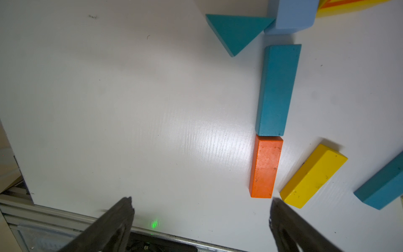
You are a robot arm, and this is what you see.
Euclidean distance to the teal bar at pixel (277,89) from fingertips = 12.8 centimeters
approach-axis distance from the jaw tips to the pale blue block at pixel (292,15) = 7.4 centimeters
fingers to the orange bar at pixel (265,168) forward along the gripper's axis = 7.9 centimeters
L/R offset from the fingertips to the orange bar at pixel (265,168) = right by 8.4 centimeters
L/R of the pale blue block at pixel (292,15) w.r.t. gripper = right
